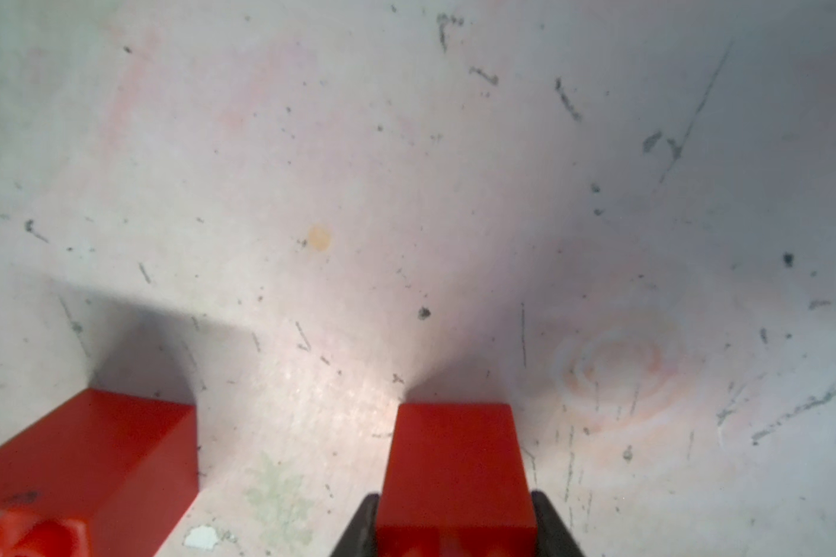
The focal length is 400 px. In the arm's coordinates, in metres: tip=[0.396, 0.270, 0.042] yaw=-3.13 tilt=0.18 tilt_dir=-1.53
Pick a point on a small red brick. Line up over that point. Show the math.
Small red brick: pixel (455, 468)
Going straight down, the gripper lands at: (448, 508)
Gap right in the picture ≈ 0.002 m
Gap up in the picture ≈ 0.012 m
Picture right, in the arm's axes = (cos(yaw), sin(yaw)) = (cos(-3.13), sin(-3.13)) = (-1.000, -0.012)
Picture up, in the arm's axes = (-sin(yaw), cos(yaw)) = (0.012, -1.000)
Move = gap right × picture right + gap up × picture up = 0.002 × (-1.000, -0.012) + 0.012 × (0.012, -1.000) = (-0.002, -0.012) m
Target = tip + move = (0.396, 0.270) + (-0.002, -0.012) = (0.394, 0.258) m
Length of the move = √((-0.002)² + (-0.012)²) = 0.012 m
Lined up already (within 0.02 m)? 0.012 < 0.02, so yes
